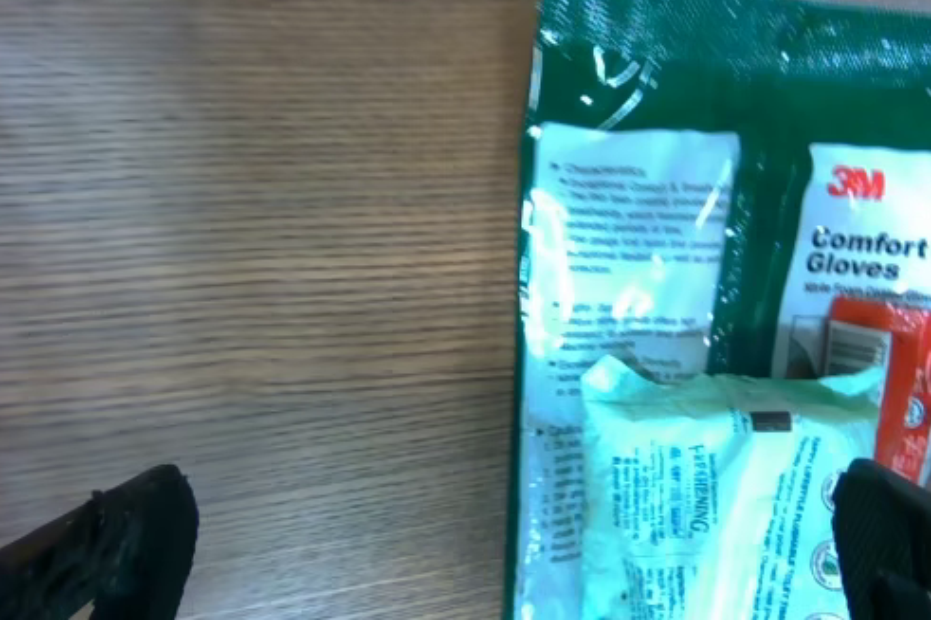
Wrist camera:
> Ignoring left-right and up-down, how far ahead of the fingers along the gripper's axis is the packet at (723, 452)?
About 42 millimetres.
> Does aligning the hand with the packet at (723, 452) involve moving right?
Yes.
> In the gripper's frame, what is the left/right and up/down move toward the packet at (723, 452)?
50 millimetres to the right, 28 millimetres down.
